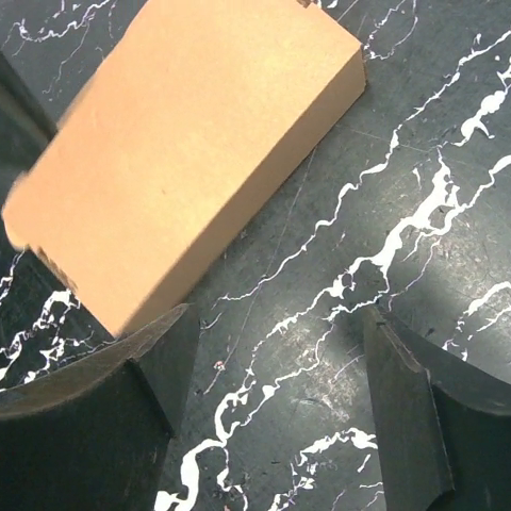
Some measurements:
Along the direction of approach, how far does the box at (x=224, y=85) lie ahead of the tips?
11.4 cm

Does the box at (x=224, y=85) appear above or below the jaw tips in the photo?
above

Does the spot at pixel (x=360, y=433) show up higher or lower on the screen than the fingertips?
lower

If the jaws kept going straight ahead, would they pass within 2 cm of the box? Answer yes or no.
no

